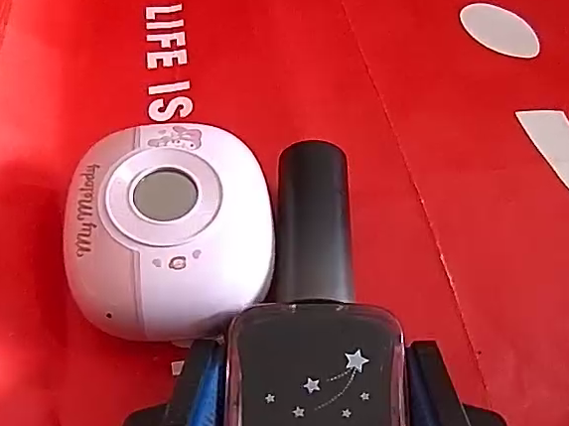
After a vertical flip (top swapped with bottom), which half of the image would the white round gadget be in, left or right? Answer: left
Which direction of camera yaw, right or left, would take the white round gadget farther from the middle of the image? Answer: right
